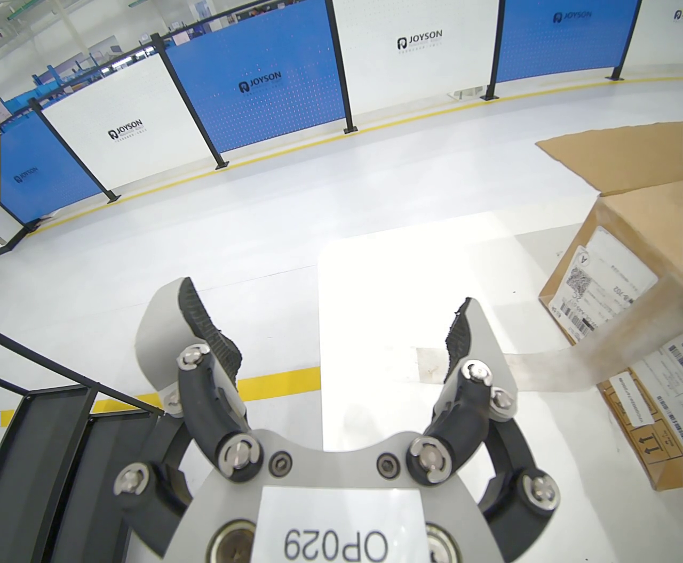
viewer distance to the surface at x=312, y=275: 1.38 metres
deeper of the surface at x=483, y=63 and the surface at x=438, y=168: the surface at x=483, y=63
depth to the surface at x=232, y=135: 2.51 metres
